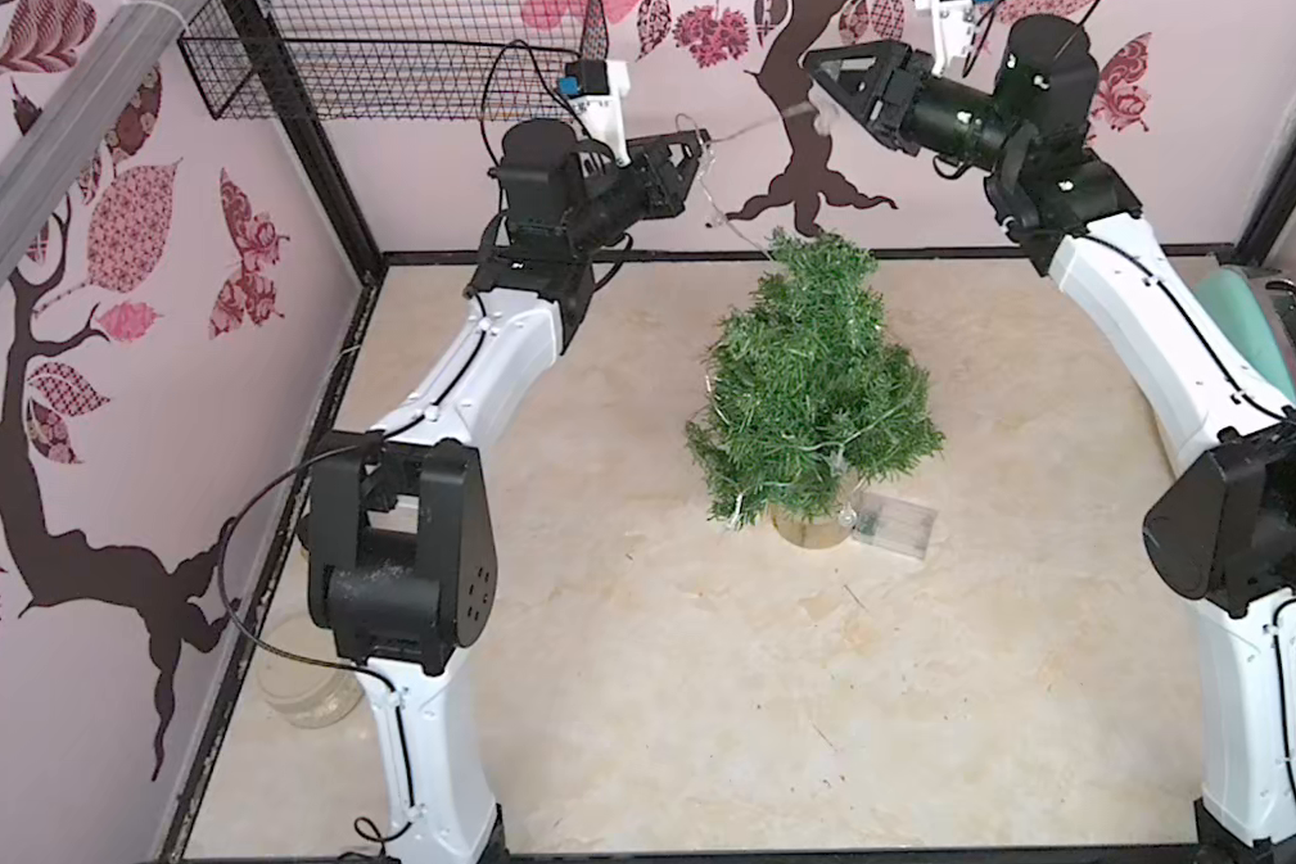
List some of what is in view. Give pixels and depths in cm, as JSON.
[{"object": "small green christmas tree", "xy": [804, 402], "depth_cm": 74.8}, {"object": "clear battery box", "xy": [893, 524], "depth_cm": 98.2}]
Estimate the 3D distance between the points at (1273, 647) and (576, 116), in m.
0.65
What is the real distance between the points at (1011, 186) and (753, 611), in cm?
49.3
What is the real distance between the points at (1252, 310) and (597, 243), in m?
0.65
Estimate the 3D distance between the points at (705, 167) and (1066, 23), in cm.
33.8
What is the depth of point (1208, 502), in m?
0.55
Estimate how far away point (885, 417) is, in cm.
77.6
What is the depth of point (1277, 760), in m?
0.63
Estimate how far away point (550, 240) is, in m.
0.73
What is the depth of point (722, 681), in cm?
89.1
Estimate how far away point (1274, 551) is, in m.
0.60
